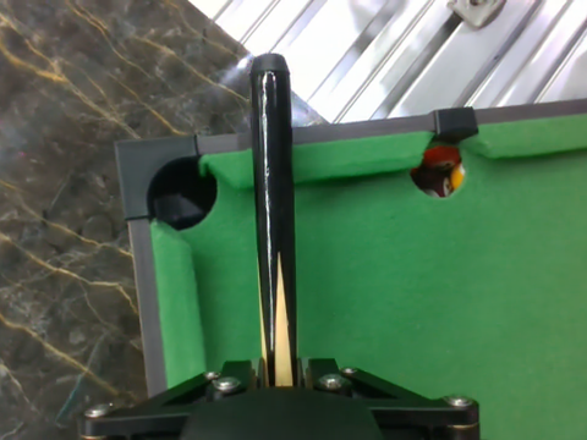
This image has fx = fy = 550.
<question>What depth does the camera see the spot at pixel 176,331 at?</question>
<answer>263 mm</answer>
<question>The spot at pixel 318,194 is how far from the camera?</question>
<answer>300 mm</answer>
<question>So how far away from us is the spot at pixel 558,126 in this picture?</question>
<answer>313 mm</answer>
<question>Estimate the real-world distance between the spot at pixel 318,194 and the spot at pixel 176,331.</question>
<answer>103 mm</answer>
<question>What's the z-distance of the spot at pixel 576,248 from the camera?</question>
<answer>333 mm</answer>
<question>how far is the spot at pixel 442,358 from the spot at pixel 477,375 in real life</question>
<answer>24 mm</answer>
